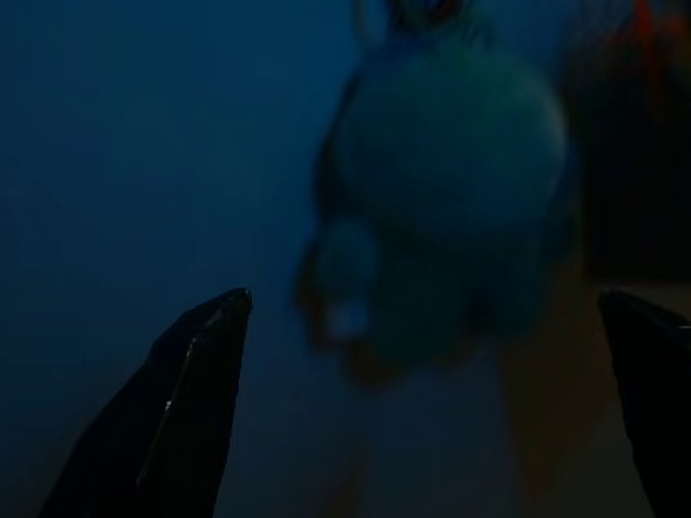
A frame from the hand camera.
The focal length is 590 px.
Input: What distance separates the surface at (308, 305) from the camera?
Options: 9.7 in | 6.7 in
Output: 6.7 in
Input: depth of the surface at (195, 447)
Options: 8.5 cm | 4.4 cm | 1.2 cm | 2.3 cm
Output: 8.5 cm
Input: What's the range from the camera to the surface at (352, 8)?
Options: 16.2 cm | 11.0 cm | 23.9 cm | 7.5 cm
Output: 16.2 cm
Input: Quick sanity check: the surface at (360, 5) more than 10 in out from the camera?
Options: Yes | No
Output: No
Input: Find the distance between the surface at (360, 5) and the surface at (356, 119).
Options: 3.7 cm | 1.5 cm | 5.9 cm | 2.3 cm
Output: 3.7 cm
